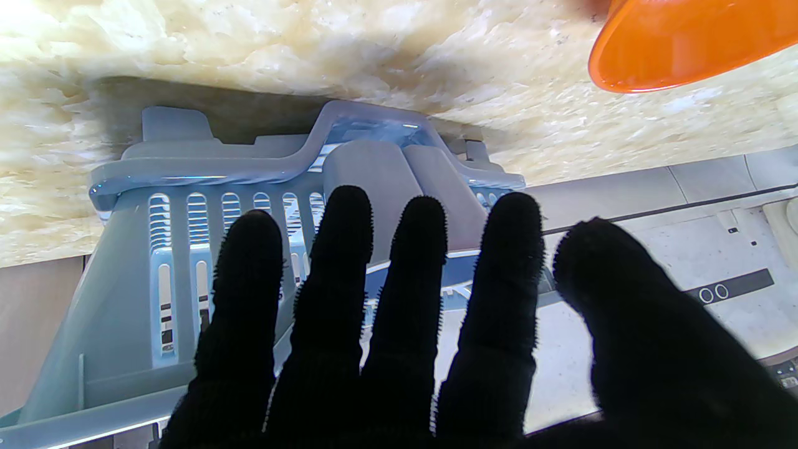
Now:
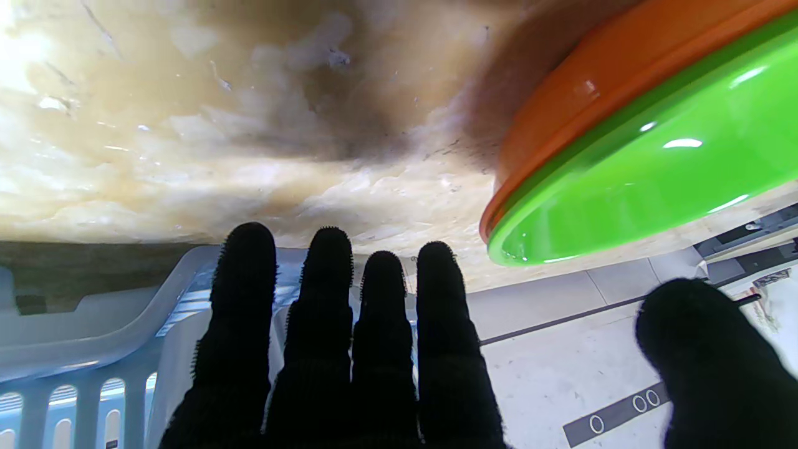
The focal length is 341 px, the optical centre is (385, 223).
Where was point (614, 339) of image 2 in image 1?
[690, 236]
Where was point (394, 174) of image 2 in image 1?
[510, 20]
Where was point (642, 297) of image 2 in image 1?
[727, 199]
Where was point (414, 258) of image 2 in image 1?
[501, 130]
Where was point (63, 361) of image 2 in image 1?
[263, 172]
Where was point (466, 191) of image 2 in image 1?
[571, 43]
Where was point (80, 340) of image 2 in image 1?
[270, 159]
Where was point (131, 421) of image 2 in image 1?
[305, 221]
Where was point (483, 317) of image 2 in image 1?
[553, 208]
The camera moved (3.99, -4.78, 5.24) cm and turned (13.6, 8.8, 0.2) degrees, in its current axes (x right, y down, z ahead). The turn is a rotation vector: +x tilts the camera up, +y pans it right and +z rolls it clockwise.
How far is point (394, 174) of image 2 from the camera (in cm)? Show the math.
In image 1: (510, 20)
Lens distortion: small
With the camera's turn undone = (510, 20) rotated by (-13.6, -8.8, -0.2) degrees = (444, 123)
Disparity in y = 123 - 174 = -51 px
Pixels from centre = 123 - 223 = -100 px
Depth = (focal length * move down - pixels from centre * move ahead) / disparity = (341 * (-4.78) - (-100) * 5.24) / (-51) = (-1629.98 - (-524)) / (-51) = -1105.98 / (-51) = 21.7 cm
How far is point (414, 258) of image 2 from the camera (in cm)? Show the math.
In image 1: (501, 130)
Lens distortion: small
With the camera's turn undone = (501, 130) rotated by (-13.6, -8.8, -0.2) degrees = (442, 215)
Disparity in y = 215 - 258 = -43 px
Pixels from centre = 215 - 223 = -8 px
Depth = (focal length * move down - pixels from centre * move ahead) / disparity = (341 * (-4.78) - (-8) * 5.24) / (-43) = (-1629.98 - (-41.92)) / (-43) = -1588.06 / (-43) = 36.9 cm
